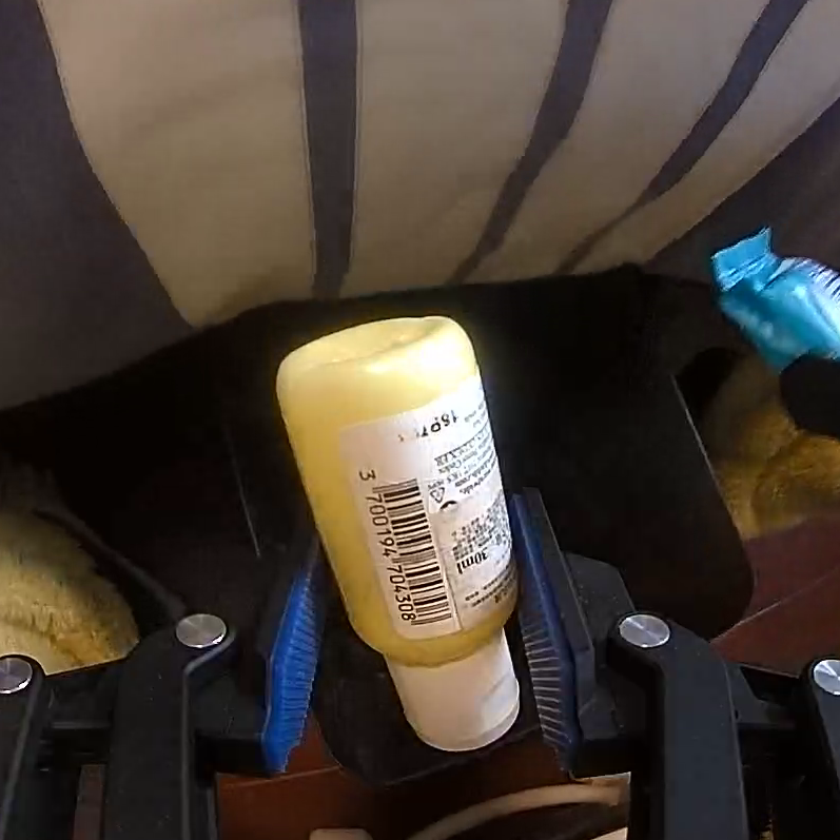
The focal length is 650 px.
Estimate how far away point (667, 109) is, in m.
0.14
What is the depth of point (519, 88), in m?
0.12
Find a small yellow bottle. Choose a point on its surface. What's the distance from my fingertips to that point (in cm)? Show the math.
Where the fingertips would meet: at (424, 516), depth ~ 13.1 cm
Small yellow bottle: at (385, 411), depth ~ 8.6 cm
Ahead = object depth - fingertip depth = 8.6 - 13.1 = -4.5 cm
Right of the fingertips ~ -0.5 cm
Down from the fingertips ~ -2.6 cm
Total distance = sqrt(ahead**2 + right**2 + down**2) = sqrt((-4.5)**2 + (-0.5)**2 + (-2.6)**2) = 5.2 cm
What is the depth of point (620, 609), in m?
0.09
